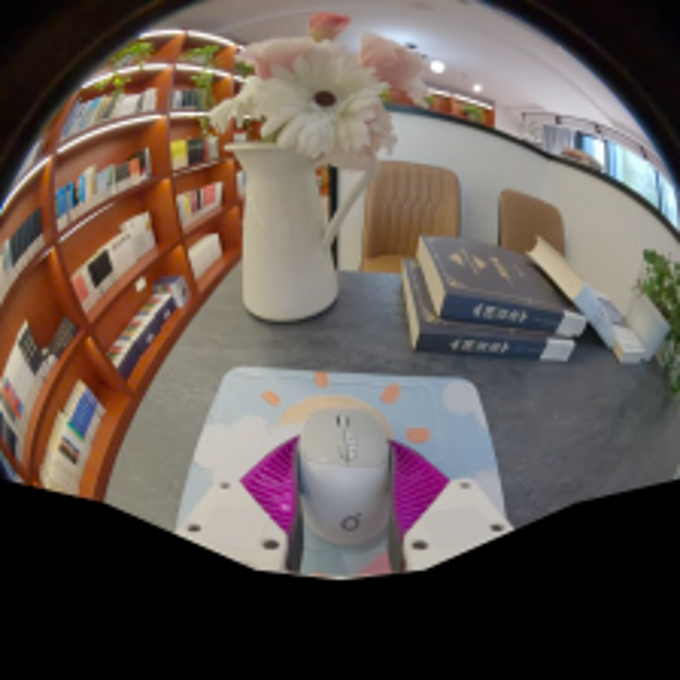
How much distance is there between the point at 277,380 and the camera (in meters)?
0.251

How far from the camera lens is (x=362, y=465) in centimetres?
11.4

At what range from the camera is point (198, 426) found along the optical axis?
8.19 inches

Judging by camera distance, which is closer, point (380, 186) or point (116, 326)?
point (380, 186)

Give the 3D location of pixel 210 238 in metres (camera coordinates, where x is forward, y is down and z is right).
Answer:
(1.834, -0.807, -1.036)

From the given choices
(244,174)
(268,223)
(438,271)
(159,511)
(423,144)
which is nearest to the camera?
(159,511)

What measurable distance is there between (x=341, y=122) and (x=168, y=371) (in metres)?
0.300

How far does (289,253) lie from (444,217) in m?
0.970

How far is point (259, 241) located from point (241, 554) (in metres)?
0.279

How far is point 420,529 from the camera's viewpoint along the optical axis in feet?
0.227

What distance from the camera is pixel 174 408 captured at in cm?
21.9

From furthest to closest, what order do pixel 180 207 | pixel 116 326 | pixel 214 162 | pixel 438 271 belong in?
pixel 214 162 > pixel 180 207 > pixel 116 326 > pixel 438 271

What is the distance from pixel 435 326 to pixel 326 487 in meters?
0.203

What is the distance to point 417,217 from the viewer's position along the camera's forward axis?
1.012 m

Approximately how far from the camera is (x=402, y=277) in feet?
1.267

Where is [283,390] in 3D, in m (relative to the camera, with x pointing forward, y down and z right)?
(0.242, 0.048, -0.053)

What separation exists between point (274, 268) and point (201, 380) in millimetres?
145

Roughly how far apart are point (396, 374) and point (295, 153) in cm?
23.5

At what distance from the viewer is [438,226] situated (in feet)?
3.327

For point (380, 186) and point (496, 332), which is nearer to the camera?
point (496, 332)

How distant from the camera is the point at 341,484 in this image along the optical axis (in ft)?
0.361

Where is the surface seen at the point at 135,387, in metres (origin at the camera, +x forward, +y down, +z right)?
(1.003, 0.238, -1.021)

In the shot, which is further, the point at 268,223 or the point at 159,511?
the point at 268,223
